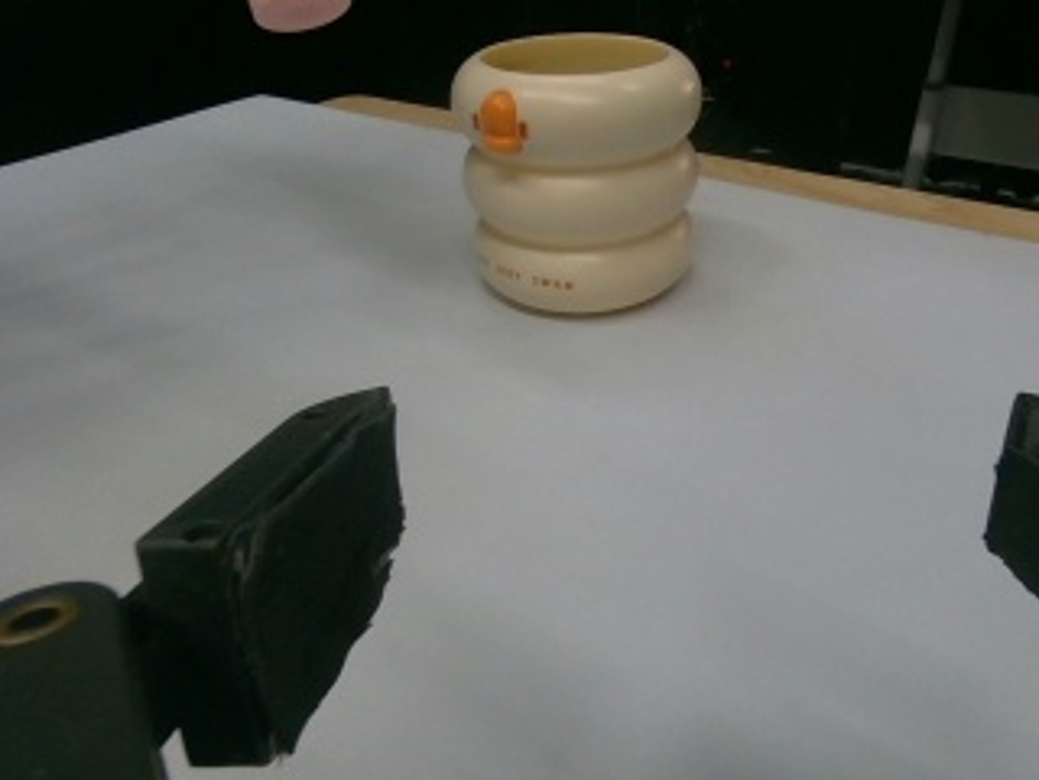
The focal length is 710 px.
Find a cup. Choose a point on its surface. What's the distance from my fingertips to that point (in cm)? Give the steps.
Where the fingertips would meet: pixel (678, 430), depth ≈ 11.2 cm
Cup: pixel (579, 167), depth ≈ 26.9 cm
Ahead = object depth - fingertip depth = 26.9 - 11.2 = 15.7 cm
Right of the fingertips ≈ -2.5 cm
Down from the fingertips ≈ -9.1 cm
Total distance = √(ahead² + right² + down²) = √(15.7² + (-2.5)² + (-9.1)²) = 18.3 cm
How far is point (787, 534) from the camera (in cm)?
20.9
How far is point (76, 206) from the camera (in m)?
0.424
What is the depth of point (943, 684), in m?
0.170
